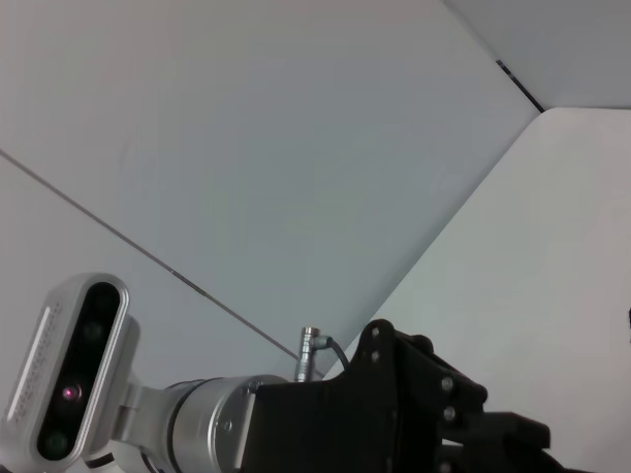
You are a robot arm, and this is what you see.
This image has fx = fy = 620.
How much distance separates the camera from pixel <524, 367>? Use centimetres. 49.3cm
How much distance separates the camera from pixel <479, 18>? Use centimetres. 63.9cm
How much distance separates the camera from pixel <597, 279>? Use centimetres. 49.3cm
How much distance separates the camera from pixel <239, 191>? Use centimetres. 64.7cm
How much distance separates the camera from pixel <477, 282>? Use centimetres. 60.5cm
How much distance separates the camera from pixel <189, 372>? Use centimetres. 68.5cm
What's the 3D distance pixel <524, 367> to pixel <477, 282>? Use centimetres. 12.6cm
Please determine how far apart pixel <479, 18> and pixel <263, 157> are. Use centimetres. 26.1cm
